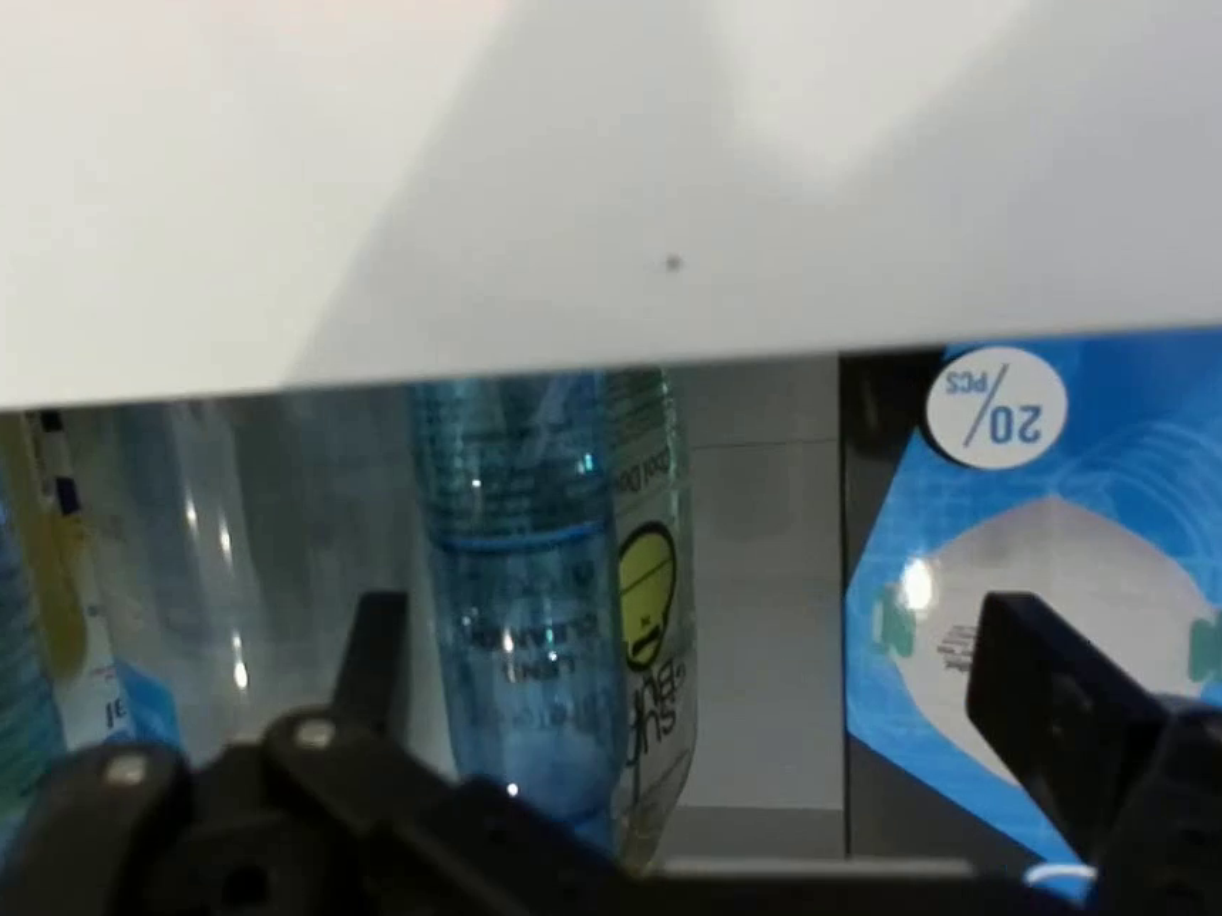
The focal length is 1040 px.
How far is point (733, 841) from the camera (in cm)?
42.6
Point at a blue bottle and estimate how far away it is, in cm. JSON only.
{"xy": [512, 435], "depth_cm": 17.2}
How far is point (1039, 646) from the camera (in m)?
0.14
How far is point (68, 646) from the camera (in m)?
0.23
